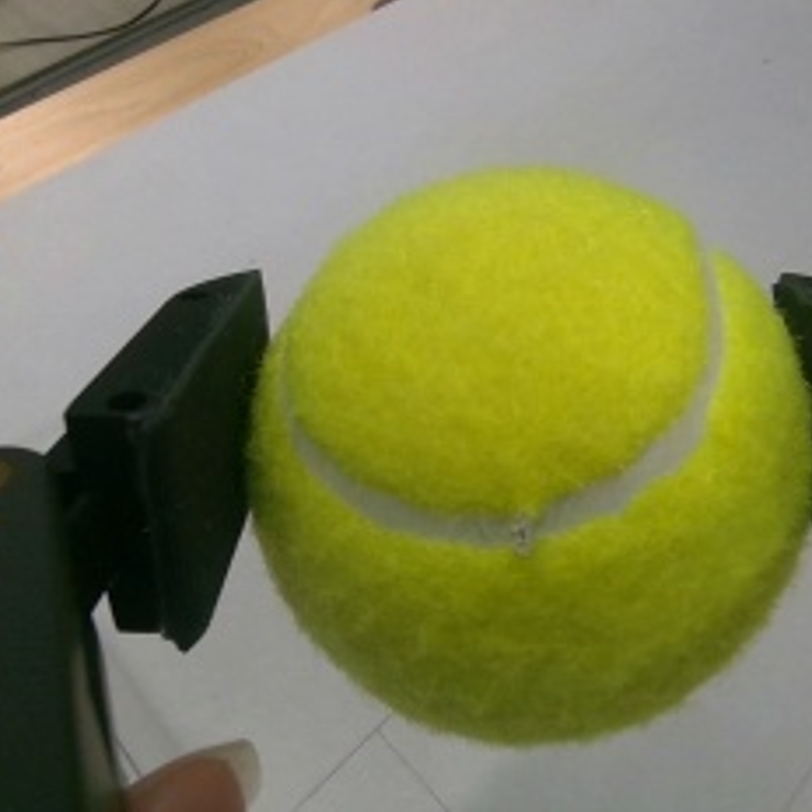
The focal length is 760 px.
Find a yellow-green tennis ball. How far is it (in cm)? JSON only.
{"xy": [533, 446], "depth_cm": 7.6}
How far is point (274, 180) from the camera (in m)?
0.36
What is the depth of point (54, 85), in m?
1.58
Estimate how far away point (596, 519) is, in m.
0.07
